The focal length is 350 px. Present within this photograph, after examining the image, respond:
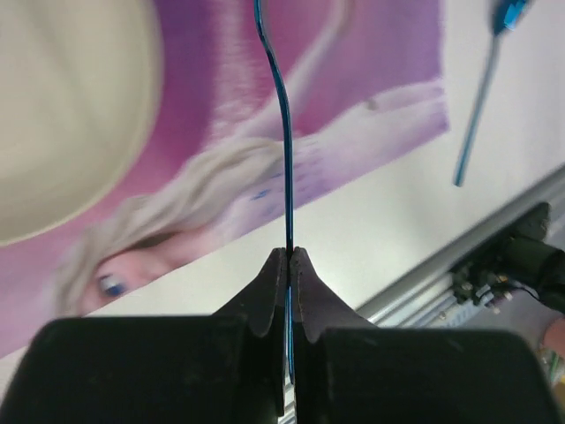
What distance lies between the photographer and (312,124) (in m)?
0.28

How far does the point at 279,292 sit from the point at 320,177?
212 millimetres

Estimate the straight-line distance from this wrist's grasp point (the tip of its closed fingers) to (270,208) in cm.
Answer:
13.5

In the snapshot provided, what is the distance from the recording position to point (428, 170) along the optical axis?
14.40 inches

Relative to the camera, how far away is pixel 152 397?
30 mm

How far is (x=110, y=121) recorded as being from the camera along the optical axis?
20.0 cm

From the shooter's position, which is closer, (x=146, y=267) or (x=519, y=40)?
(x=146, y=267)

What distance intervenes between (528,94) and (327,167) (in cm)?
29.3

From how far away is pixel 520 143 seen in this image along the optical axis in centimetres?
43.2

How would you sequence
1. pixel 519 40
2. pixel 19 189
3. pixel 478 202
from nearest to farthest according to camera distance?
pixel 19 189 → pixel 519 40 → pixel 478 202

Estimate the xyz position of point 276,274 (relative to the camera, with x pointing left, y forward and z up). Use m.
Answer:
(0.003, 0.110, -0.020)

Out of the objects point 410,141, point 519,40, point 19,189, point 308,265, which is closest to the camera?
point 308,265

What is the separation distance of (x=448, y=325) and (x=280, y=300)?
0.195ft

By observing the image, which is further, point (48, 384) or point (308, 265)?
point (308, 265)

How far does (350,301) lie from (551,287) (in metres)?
0.24

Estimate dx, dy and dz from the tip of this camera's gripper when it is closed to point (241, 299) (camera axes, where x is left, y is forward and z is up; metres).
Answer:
(0.013, -0.060, -0.004)

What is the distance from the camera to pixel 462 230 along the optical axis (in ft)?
1.43

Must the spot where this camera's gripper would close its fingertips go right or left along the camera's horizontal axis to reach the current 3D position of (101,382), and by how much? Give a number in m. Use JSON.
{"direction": "left", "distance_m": 0.018}

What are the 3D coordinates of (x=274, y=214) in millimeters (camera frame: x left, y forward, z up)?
(11, 286, -1)

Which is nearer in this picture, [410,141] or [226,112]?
[226,112]

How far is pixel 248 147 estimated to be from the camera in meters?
0.26

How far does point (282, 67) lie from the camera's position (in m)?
0.25

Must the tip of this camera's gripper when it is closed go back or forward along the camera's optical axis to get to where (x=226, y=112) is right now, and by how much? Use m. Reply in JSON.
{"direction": "forward", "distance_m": 0.091}

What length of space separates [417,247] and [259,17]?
0.30 metres

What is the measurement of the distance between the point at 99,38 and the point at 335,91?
0.548 feet

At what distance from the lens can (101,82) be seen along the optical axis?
0.639 ft

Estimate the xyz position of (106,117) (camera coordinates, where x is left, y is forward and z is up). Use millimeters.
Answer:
(105, 200, 55)
